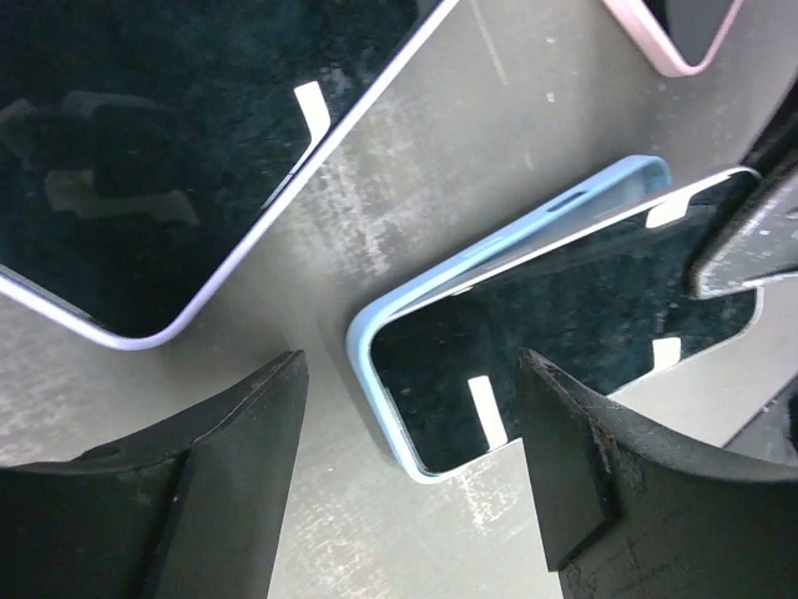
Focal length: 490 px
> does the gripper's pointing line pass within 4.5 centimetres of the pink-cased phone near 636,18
no
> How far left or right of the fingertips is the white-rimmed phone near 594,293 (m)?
right: 0.063 metres
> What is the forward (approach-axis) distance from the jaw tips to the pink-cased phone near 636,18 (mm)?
roughly 111 millimetres
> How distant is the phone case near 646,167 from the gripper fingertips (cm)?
roughly 12.5 centimetres
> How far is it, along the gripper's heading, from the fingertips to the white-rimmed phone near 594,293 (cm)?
roughly 2.8 centimetres
